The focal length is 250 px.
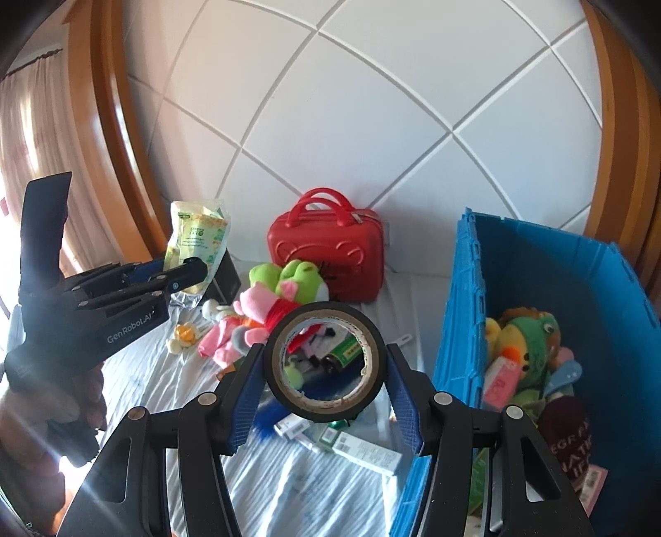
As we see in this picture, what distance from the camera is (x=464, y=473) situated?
44 millimetres

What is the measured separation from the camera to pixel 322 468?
382 mm

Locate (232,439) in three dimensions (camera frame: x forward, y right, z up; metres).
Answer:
(0.063, -0.028, -0.046)

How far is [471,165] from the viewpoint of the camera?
50.4 centimetres

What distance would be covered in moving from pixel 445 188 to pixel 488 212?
136 millimetres

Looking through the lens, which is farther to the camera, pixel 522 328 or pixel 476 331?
pixel 522 328

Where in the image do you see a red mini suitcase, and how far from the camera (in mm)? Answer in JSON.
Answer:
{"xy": [326, 252], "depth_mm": 589}

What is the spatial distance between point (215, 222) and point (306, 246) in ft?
1.279

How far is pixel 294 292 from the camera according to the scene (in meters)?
0.550

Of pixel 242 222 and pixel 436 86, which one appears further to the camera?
pixel 242 222

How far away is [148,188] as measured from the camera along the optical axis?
72.7 centimetres

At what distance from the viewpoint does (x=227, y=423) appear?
0.217 feet

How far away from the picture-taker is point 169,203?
33.95 inches

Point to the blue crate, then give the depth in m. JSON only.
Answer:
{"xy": [462, 313], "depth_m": 0.274}

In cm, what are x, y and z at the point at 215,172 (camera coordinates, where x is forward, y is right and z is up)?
(72.4, -36.8, 36.4)

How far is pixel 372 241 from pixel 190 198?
27.45 inches

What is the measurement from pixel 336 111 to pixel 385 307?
1.688 ft

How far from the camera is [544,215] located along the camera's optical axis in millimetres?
494

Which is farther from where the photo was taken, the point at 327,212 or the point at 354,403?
the point at 327,212
